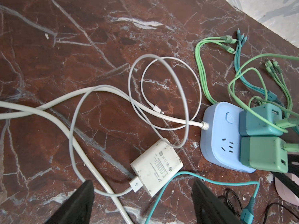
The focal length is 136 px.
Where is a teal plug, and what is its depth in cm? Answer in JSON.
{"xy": [258, 120], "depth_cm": 19.8}
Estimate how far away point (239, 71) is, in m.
0.26
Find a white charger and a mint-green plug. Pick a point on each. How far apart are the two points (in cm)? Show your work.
White charger: pixel (156, 170), depth ≈ 17.7 cm
Mint-green plug: pixel (262, 154), depth ≈ 18.5 cm
Gap across the image ≈ 14.7 cm
Depth gap = 18.5 − 17.7 = 0.8 cm
Straight-line distance = √(gap across the image² + depth gap²) = √(14.7² + 0.8²) = 14.7 cm
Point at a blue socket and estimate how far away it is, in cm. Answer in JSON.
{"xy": [220, 141], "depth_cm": 21.0}
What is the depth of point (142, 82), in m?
0.23
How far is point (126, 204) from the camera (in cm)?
18.2
